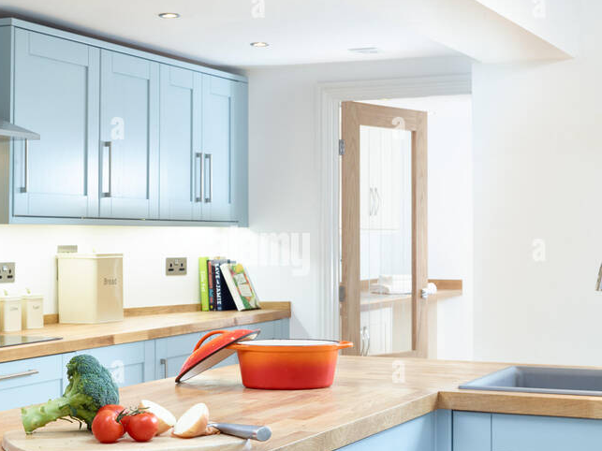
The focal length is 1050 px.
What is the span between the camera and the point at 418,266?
19.4ft

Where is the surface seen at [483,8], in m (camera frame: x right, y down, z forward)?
(0.55, -0.66, 3.27)

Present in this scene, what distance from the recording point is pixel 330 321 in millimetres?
5657

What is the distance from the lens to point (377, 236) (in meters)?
5.81

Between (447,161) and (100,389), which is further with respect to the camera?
(447,161)

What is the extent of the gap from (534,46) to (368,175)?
193 cm

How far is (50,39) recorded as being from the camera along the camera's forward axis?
4378mm

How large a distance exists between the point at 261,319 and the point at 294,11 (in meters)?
1.81

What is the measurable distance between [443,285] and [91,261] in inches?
122

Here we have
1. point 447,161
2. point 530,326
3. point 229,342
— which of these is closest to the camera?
point 229,342

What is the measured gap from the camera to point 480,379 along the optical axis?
108 inches

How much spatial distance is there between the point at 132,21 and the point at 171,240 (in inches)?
59.0

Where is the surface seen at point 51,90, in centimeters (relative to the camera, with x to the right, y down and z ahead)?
(-105, -56, 438)

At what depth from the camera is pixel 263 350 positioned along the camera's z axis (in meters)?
2.48

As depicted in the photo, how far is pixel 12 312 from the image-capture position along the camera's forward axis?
4.39 metres

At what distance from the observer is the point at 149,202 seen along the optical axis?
16.4 ft

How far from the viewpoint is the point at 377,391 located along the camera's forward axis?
248cm

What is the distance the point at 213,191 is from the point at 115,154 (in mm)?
866

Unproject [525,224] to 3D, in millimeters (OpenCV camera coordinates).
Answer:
(889, -3, 4193)

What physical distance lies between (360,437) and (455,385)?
0.61 meters

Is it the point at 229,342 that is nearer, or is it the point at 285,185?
the point at 229,342

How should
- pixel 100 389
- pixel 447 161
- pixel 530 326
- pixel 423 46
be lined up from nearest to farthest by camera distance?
pixel 100 389
pixel 530 326
pixel 423 46
pixel 447 161
